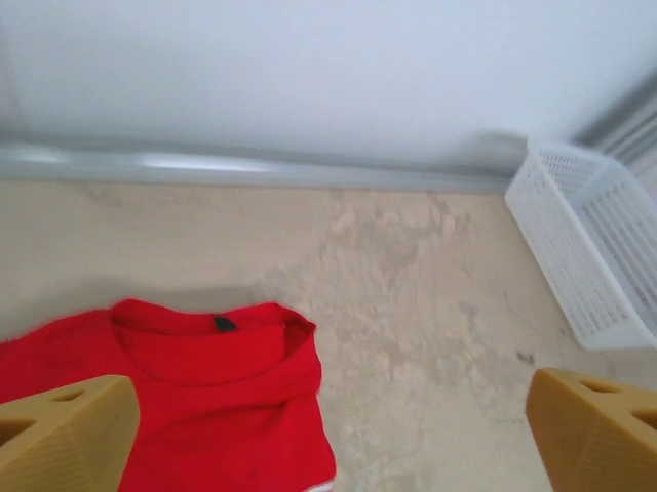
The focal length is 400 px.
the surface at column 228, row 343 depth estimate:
30.9 cm
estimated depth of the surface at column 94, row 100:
44.0 cm
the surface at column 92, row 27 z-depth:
37.5 cm
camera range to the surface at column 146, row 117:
47.7 cm
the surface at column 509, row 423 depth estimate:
44.0 cm
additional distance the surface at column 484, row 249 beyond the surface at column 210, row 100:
10.8 cm
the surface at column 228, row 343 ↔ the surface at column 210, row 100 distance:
31.1 cm
